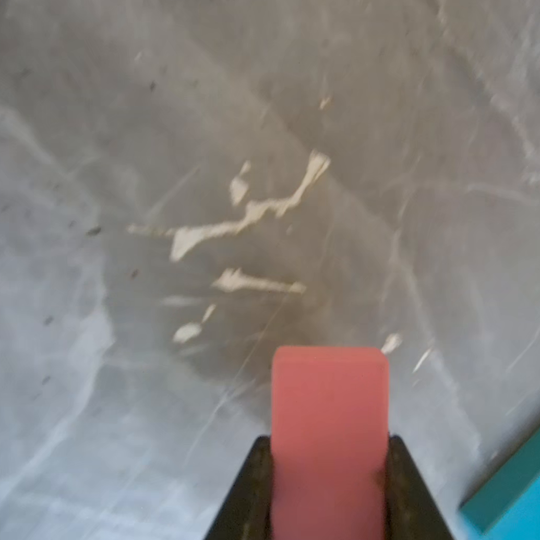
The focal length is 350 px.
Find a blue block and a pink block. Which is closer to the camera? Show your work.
Blue block: at (524, 504), depth ≈ 14.5 cm
Pink block: at (330, 382), depth ≈ 8.0 cm
Depths: 8.0 < 14.5
Closer: pink block
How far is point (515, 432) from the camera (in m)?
0.161
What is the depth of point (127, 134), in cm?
10.4
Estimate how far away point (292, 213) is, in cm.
12.3
